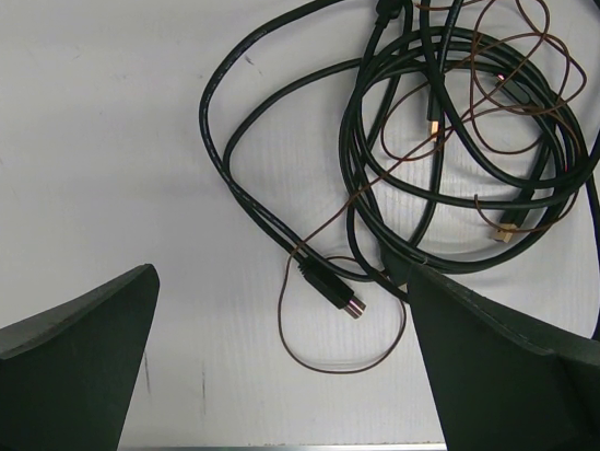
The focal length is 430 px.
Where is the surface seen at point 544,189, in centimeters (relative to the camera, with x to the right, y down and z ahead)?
(16.1, -2.3, 28.7)

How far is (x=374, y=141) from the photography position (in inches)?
11.09

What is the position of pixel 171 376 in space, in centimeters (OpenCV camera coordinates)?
(-9.7, 11.1, 30.8)

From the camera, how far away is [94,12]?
0.276 metres

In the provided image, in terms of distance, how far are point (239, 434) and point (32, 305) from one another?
180 millimetres

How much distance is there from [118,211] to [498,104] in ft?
0.851

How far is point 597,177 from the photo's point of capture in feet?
0.942

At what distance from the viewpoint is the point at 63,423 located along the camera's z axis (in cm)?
8.5

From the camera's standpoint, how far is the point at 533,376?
0.075 m

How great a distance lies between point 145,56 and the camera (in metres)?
0.279

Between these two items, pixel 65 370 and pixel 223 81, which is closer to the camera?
pixel 65 370

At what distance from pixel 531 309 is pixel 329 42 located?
22.7 cm

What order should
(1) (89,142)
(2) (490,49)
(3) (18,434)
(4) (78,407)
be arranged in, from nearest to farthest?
1. (3) (18,434)
2. (4) (78,407)
3. (2) (490,49)
4. (1) (89,142)

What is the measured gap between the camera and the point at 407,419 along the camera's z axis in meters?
0.312

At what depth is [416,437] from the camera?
0.314 metres

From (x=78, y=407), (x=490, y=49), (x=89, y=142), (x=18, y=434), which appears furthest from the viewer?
(x=89, y=142)

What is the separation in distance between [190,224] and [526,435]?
248mm

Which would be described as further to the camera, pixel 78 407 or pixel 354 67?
pixel 354 67

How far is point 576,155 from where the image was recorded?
275mm

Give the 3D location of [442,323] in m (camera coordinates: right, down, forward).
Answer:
(0.038, 0.027, 0.118)

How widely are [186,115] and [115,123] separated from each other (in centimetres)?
5.0

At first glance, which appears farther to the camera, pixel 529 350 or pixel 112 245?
pixel 112 245
